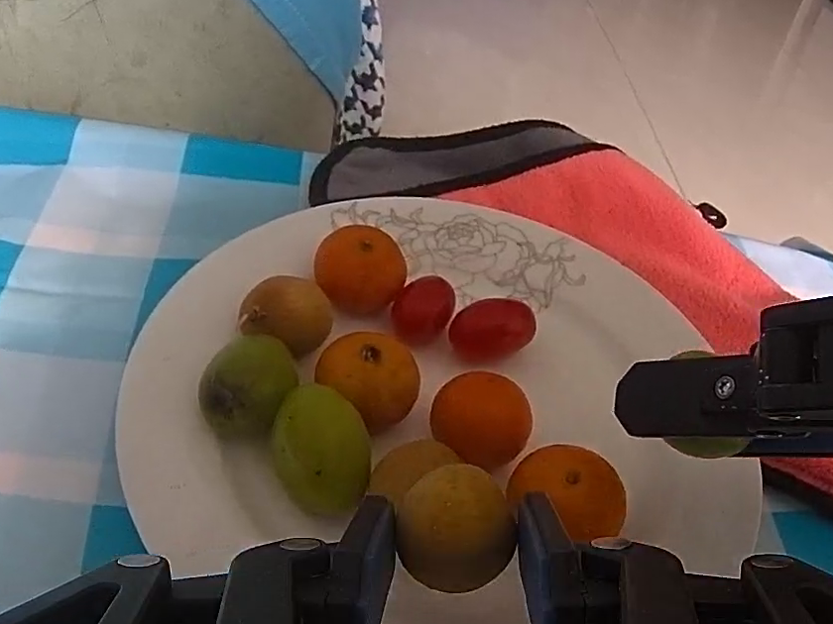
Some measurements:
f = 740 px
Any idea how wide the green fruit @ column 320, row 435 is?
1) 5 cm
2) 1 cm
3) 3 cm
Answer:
3) 3 cm
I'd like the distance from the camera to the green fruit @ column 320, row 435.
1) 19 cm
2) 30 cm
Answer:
1) 19 cm
